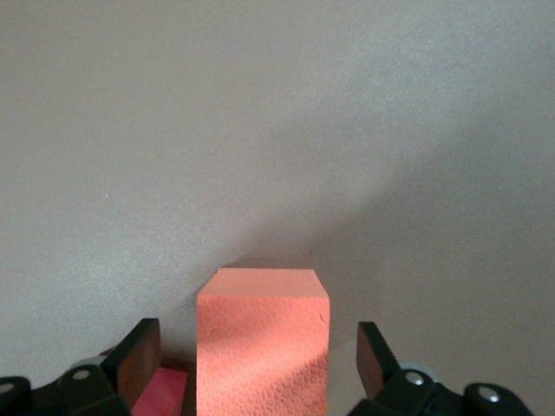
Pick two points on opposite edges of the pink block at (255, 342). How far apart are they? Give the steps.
True size ≈ 5.9 cm
Opposite edges: (197, 342), (328, 342)
Size in the image = 328 - 197 = 131 px
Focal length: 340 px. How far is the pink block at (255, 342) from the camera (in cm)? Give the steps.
Depth = focal length * true size / size in the image = 340 * 5.9 / 131 = 15.3 cm
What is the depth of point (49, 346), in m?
0.21
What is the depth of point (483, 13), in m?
0.20
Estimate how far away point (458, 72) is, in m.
0.21
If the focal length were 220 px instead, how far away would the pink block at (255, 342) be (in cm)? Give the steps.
Depth = focal length * true size / size in the image = 220 * 5.9 / 131 = 9.9 cm
